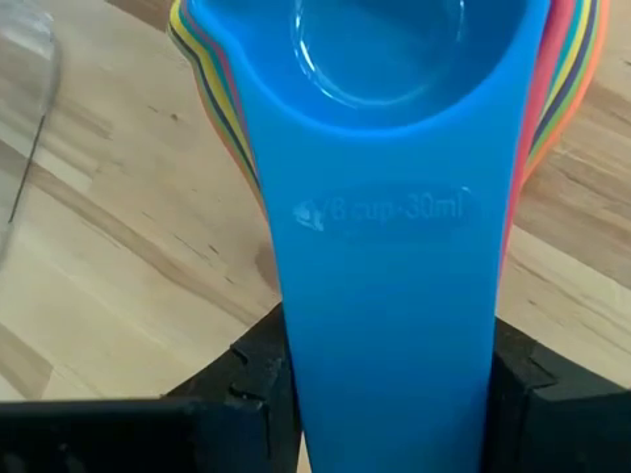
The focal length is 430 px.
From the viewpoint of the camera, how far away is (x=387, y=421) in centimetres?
8.0

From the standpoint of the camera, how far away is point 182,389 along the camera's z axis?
6.3cm

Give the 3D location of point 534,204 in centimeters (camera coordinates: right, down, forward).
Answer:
(8.0, -1.2, 15.2)

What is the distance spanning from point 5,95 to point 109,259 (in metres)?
0.104

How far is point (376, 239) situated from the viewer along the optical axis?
0.069 meters

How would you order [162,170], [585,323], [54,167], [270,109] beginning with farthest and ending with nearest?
[54,167]
[162,170]
[585,323]
[270,109]

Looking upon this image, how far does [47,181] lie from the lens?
8.82 inches

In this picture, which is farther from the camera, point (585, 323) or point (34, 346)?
point (34, 346)

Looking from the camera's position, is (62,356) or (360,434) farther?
(62,356)

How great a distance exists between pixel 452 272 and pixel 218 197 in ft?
0.466

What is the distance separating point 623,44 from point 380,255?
13.3 centimetres

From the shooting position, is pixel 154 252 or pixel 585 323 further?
pixel 154 252

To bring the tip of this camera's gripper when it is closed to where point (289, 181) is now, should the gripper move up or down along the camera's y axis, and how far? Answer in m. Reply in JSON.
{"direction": "up", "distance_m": 0.028}

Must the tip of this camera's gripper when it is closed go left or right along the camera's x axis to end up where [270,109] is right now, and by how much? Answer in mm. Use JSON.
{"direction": "left", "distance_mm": 22}

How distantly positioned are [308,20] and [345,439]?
0.079 metres

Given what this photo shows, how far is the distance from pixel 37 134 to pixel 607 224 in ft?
0.857

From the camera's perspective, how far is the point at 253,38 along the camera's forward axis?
2.84 inches

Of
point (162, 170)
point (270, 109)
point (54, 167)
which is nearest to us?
point (270, 109)

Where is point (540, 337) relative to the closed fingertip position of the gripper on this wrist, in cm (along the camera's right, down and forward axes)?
(6.9, 1.9, 4.7)

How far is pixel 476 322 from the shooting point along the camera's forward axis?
0.071m

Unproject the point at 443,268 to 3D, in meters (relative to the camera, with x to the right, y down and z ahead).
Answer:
(0.021, 0.005, 0.069)

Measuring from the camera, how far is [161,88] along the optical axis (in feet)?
0.645

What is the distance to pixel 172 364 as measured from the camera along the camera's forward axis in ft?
0.691

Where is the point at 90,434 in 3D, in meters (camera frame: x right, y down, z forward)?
(-0.018, 0.016, 0.035)

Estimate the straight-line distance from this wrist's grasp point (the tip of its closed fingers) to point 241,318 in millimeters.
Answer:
101

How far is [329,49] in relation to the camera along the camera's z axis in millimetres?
74

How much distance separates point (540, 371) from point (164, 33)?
19.8 centimetres
